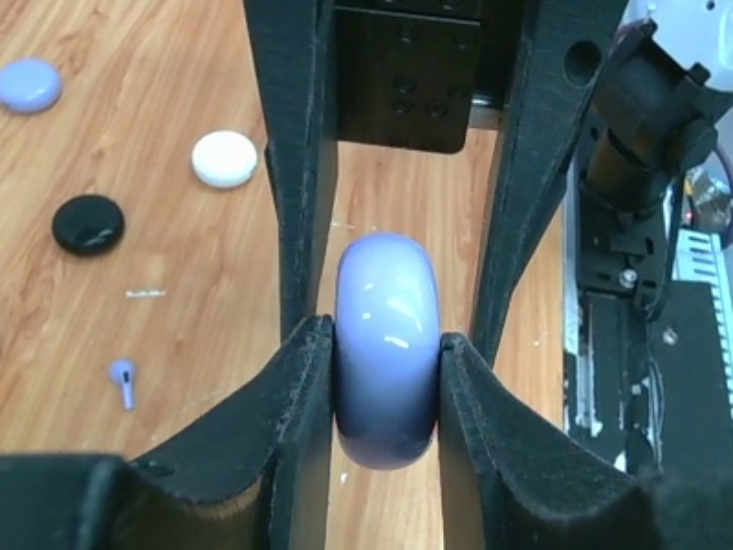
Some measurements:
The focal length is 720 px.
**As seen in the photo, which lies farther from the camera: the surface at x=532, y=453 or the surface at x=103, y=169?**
The surface at x=103, y=169.

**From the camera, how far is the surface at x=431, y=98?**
19.8 cm.

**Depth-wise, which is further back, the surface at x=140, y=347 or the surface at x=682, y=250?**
The surface at x=682, y=250.

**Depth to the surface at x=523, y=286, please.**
52.8 cm.

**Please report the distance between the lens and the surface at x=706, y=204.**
56.8 cm.

